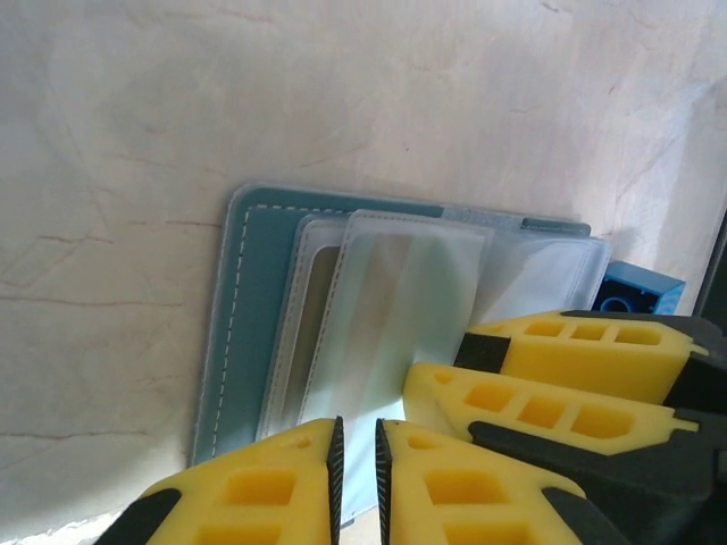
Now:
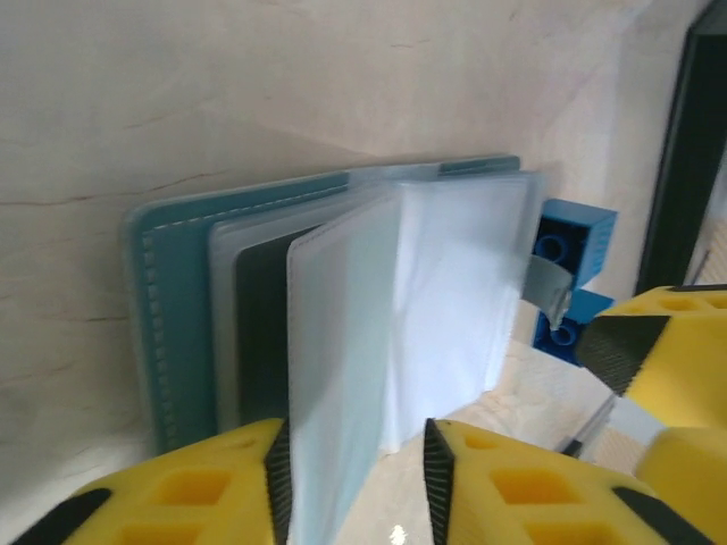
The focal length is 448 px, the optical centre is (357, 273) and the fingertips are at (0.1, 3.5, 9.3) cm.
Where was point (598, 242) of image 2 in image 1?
[664, 309]
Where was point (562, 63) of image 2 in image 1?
[647, 133]
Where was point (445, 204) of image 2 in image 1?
[521, 255]
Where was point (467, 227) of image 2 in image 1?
[533, 278]
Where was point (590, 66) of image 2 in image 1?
[670, 137]
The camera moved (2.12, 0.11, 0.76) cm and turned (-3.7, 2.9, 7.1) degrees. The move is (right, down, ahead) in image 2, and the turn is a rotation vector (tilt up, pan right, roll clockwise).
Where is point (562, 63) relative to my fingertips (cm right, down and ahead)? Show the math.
Match in image 1: (647, 133)
Lens distortion: small
Corrected for the turn = (647, 133) rotated by (3.7, -2.9, -7.1) degrees = (602, 72)
Disparity in x = 602 - 562 = 40 px
Pixels from centre = 602 - 357 = 245 px
Depth = (focal length × move right - pixels from centre × move ahead) / disparity = (448 × 2.12 - 245 × 0.76) / 40 = (949.76 - 186.2) / 40 = 763.56 / 40 = 19.1 cm
Right of the camera ≈ 8.9 cm
Down from the camera ≈ -9.1 cm
From the fingertips = (right, down, depth) - fingertips = (8.9, -9.1, 19.1) - (0.1, 3.5, 9.3) = (8.8, -12.6, 9.8) cm
If I closed now, would that point be between the fingertips? no
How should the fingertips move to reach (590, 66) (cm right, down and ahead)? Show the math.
Match in image 1: (670, 137)
Lens distortion: small
Corrected for the turn = (670, 137) rotated by (3.7, -2.9, -7.1) degrees = (624, 73)
Disparity in x = 624 - 590 = 34 px
Pixels from centre = 624 - 357 = 267 px
Depth = (focal length × move right - pixels from centre × move ahead) / disparity = (448 × 2.12 - 267 × 0.76) / 34 = (949.76 - 202.92) / 34 = 746.84 / 34 = 22.0 cm
Right of the camera ≈ 11.6 cm
Down from the camera ≈ -10.4 cm
From the fingertips = (right, down, depth) - fingertips = (11.6, -10.4, 22.0) - (0.1, 3.5, 9.3) = (11.5, -13.9, 12.7) cm
If I closed now, would that point be between the fingertips? no
